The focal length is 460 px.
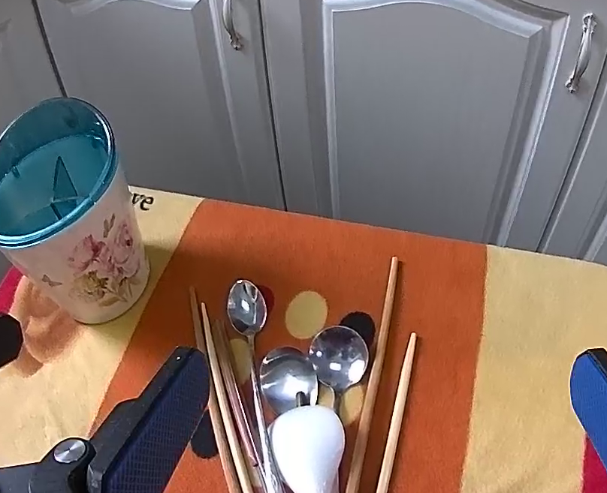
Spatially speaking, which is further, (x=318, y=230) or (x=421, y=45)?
(x=421, y=45)

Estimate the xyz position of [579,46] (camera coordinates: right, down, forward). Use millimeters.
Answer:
(316, -236, 435)

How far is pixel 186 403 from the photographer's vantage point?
0.347 ft

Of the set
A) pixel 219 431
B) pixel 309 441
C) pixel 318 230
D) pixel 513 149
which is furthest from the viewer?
pixel 513 149

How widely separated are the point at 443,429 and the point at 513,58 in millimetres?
436

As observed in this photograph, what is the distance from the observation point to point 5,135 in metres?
0.307

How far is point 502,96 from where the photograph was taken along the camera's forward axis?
52.7 centimetres

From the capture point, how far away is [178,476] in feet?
0.891

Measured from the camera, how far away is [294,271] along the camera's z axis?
373 mm

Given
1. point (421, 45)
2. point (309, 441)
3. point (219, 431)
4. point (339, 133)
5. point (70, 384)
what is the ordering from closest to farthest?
point (309, 441) → point (219, 431) → point (70, 384) → point (421, 45) → point (339, 133)

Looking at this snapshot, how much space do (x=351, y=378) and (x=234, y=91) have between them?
50.4 centimetres

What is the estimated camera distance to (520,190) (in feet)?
2.060

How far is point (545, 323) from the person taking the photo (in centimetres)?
31.4

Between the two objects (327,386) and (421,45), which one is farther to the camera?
(421,45)

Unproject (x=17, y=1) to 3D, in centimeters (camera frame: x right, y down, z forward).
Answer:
(-51.4, -40.0, 60.4)

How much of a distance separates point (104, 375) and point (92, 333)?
4.3 centimetres

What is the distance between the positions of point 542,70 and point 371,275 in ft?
1.152

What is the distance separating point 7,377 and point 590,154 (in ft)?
2.369

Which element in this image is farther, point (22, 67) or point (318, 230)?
point (22, 67)

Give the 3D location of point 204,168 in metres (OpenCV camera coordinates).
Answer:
(-0.181, -0.138, 0.819)

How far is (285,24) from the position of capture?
0.554 metres

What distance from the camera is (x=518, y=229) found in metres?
0.688

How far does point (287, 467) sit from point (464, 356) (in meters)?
0.146
